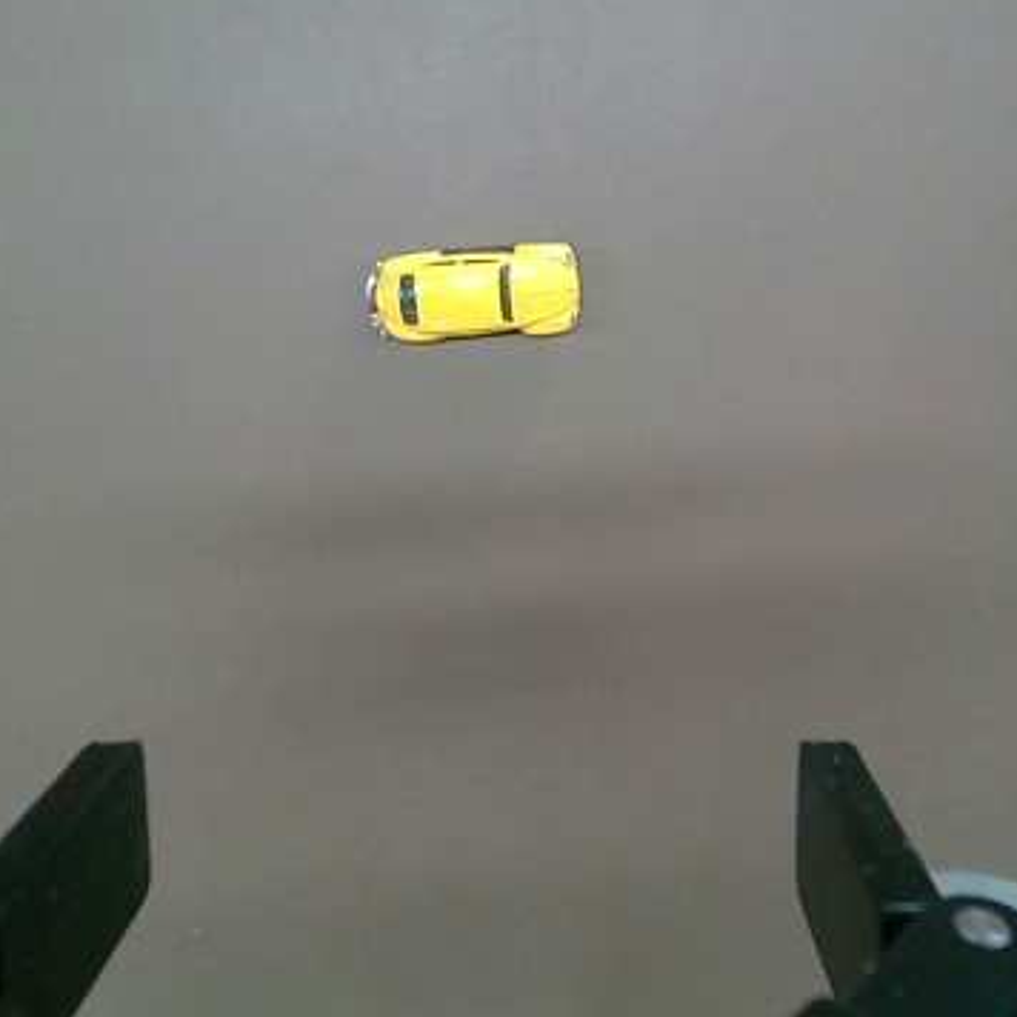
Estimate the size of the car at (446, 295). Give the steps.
Actual span ≈ 11.0 cm
Edges: (370, 301), (581, 286)
Span in pixels = √((581 − 370)² + (301 − 286)²) = 212 px
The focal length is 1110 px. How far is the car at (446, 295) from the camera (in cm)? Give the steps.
Depth = focal length × actual span / span in pixels = 1110 × 11.0 / 212 = 57.6 cm
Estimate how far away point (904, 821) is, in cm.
63.8
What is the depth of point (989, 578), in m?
0.620
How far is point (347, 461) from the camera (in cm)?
60.4
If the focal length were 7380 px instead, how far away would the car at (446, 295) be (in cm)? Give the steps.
Depth = focal length × actual span / span in pixels = 7380 × 11.0 / 212 = 382.9 cm
